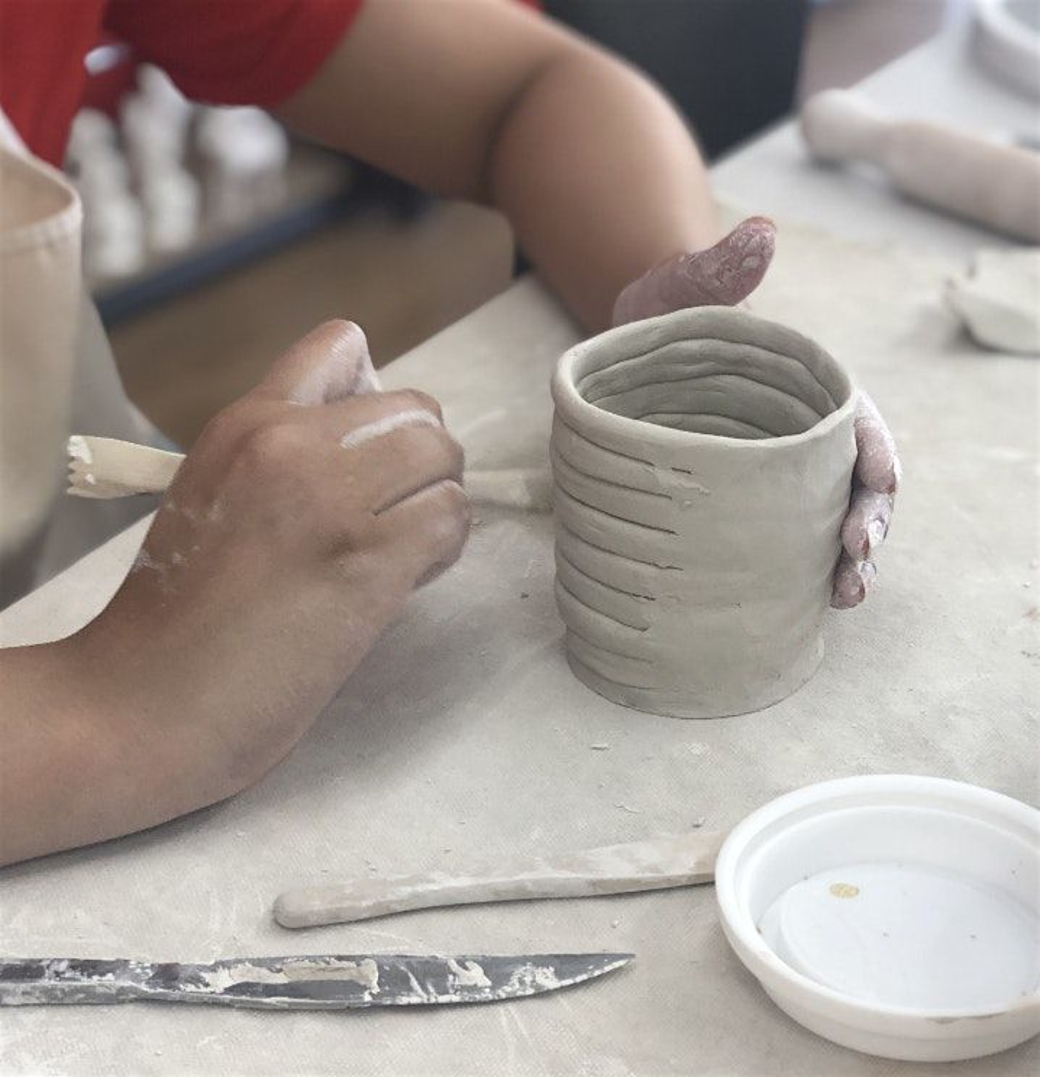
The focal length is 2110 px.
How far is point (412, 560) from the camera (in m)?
0.580
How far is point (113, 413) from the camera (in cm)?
77.5
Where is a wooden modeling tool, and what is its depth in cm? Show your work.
Pixel: (513, 883)
Edges: (274, 909), (717, 853)
Span in the image = sqrt((717 - 274)^2 + (909 - 853)^2) = 447 px
Physical span ≈ 11.6 cm
Distance from the camera = focal length * physical span / span in the image = 2110 * 11.6 / 447 = 54.8 cm
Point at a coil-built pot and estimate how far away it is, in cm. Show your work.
Pixel: (700, 510)
Edges: (685, 715), (711, 307)
Span in the image = sqrt((711 - 685)^2 + (715 - 307)^2) = 409 px
Physical span ≈ 11.4 cm
Distance from the camera = focal length * physical span / span in the image = 2110 * 11.4 / 409 = 58.8 cm
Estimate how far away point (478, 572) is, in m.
0.665
